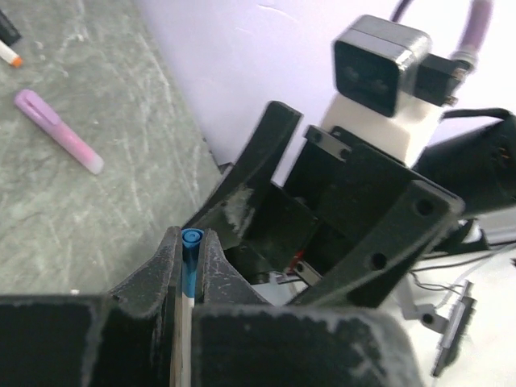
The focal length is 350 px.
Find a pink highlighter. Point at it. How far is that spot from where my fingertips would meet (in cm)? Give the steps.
Where the fingertips would meet: pixel (196, 236), depth ≈ 14.9 cm
Pink highlighter: pixel (29, 102), depth ≈ 35.3 cm
Ahead = object depth - fingertip depth = 35.3 - 14.9 = 20.4 cm
Right of the fingertips ≈ -17.9 cm
Down from the fingertips ≈ -11.2 cm
Total distance = √(ahead² + right² + down²) = √(20.4² + (-17.9)² + (-11.2)²) = 29.4 cm
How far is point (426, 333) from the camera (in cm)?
78.1
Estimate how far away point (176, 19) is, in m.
0.670
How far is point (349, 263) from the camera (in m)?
0.166
